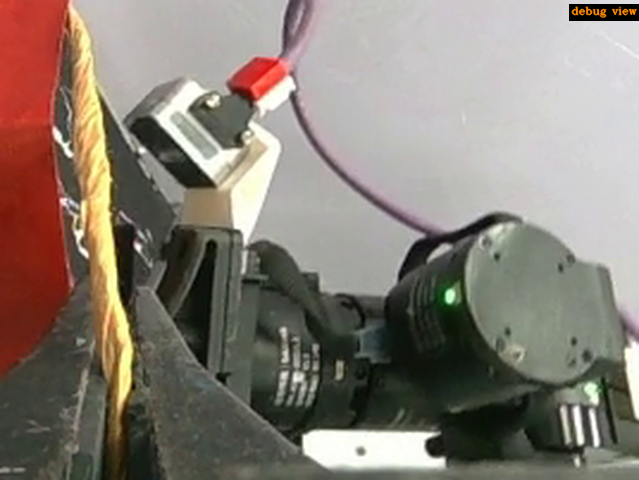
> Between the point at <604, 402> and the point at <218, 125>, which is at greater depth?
point at <604, 402>
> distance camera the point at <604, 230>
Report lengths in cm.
82.5
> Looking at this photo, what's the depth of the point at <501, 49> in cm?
73.1
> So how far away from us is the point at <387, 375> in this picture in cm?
38.0
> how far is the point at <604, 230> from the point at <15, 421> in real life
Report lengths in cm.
78.3
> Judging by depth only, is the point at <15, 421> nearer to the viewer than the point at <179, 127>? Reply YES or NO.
YES
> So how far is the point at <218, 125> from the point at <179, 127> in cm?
1.5
